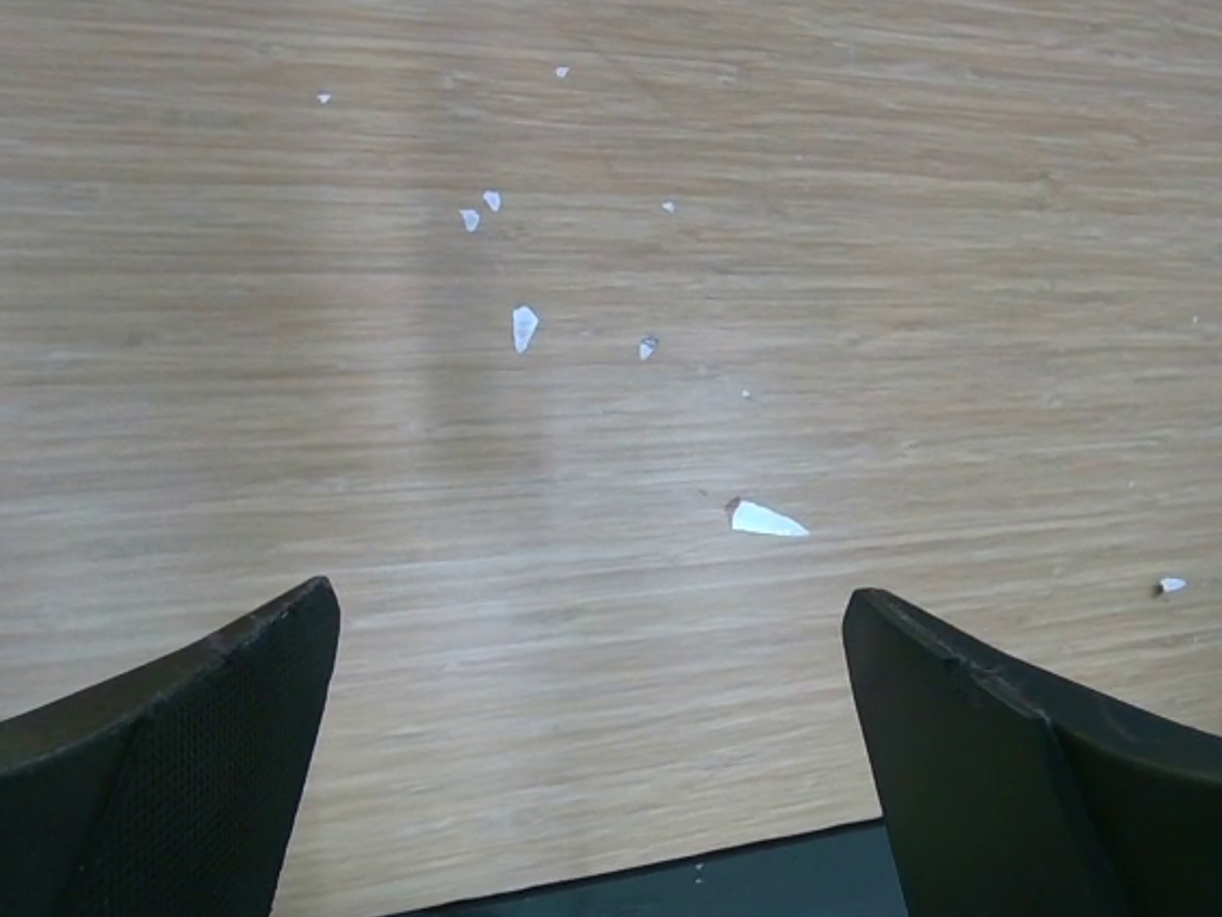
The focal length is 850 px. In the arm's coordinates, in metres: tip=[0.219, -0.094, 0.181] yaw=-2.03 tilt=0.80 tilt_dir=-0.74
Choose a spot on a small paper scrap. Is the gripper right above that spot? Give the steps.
Small paper scrap: pixel (757, 519)
Where the gripper would land: (470, 493)
Error right in the picture: about 0.115 m
Error up in the picture: about -0.013 m
Picture right, in the arm's axes = (cos(yaw), sin(yaw)) = (cos(-2.03), sin(-2.03)) = (-0.443, -0.896)
Picture up, in the arm's axes = (-sin(yaw), cos(yaw)) = (0.896, -0.443)
Move = error right * picture right + error up * picture up = 0.115 * (-0.443, -0.896) + (-0.013) * (0.896, -0.443) = (-0.063, -0.097) m
Target = tip + move = (0.219, -0.094) + (-0.063, -0.097) = (0.156, -0.191) m
Length of the move = sqrt((-0.063)^2 + (-0.097)^2) = 0.116 m
Lined up (within 0.02 m)? 0.116 >= 0.02, so no
